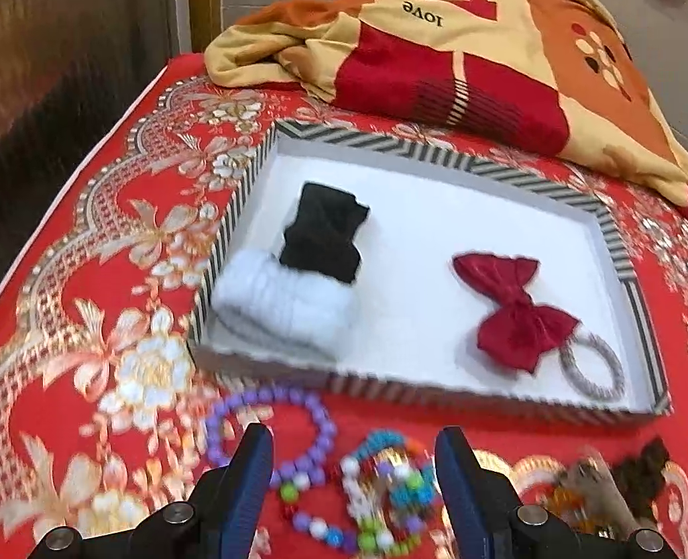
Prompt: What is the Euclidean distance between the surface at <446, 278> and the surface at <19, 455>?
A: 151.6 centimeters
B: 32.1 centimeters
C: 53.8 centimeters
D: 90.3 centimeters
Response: B

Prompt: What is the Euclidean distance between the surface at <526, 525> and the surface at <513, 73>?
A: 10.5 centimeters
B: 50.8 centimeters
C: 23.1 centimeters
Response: B

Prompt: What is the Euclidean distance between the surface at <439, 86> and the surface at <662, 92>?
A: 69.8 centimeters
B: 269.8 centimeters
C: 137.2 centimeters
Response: A

